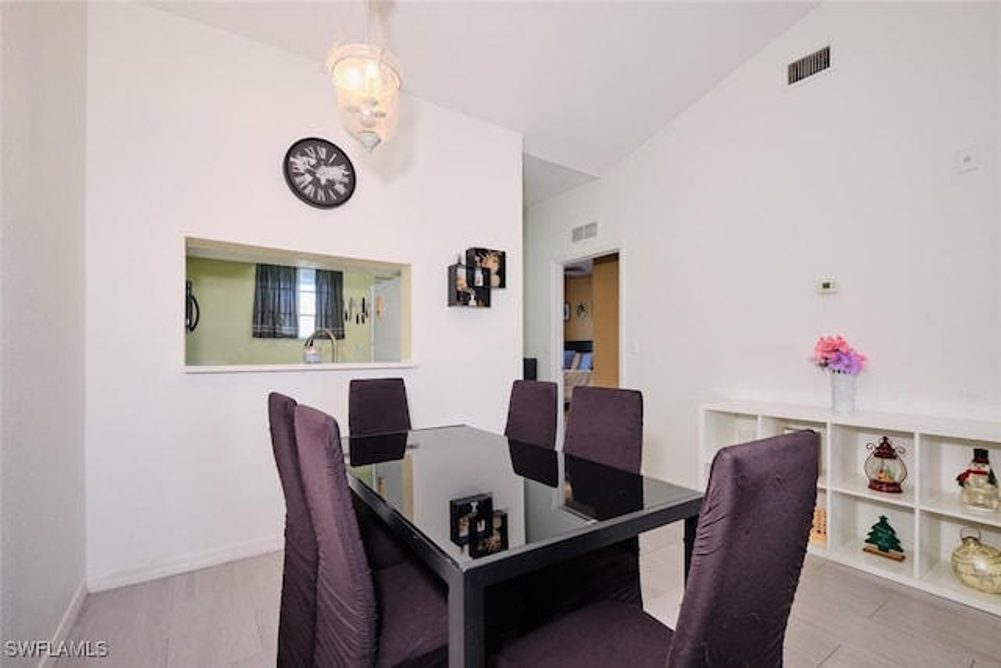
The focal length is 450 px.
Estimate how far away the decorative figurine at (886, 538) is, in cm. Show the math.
Endpoints: (864, 542), (905, 554)
Real size ≈ 23.1 cm
Size in pixels = √((905 − 864)² + (554 − 542)²) = 43 px
Depth = focal length × real size ÷ size in pixels = 450 × 23.1 ÷ 43 = 241.7 cm
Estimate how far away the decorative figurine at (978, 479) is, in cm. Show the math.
Endpoints: (974, 448), (994, 511)
Real size ≈ 30.9 cm
Size in pixels = √((994 − 974)² + (511 − 448)²) = 66 px
Depth = focal length × real size ÷ size in pixels = 450 × 30.9 ÷ 66 = 210.7 cm
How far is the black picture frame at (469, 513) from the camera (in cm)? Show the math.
Endpoints: (464, 496), (464, 546)
Real size ≈ 12.6 cm
Size in pixels = 546 − 496 = 50 px
Depth = focal length × real size ÷ size in pixels = 450 × 12.6 ÷ 50 = 113.4 cm
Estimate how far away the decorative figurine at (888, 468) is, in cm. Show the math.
Endpoints: (885, 435), (886, 493)
Real size ≈ 30.9 cm
Size in pixels = √((886 − 885)² + (493 − 435)²) = 58 px
Depth = focal length × real size ÷ size in pixels = 450 × 30.9 ÷ 58 = 239.7 cm
